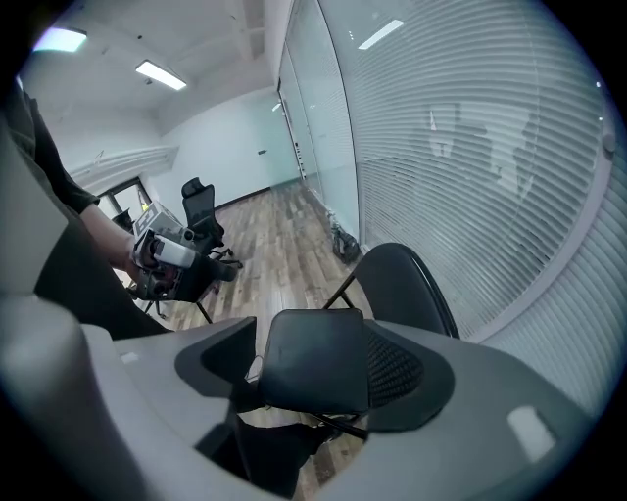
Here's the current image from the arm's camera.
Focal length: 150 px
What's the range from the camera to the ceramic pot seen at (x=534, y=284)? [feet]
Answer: Ceramic pot not visible.
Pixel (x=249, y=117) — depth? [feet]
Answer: 10.4
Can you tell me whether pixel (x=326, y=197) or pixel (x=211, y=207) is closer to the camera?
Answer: pixel (x=211, y=207)
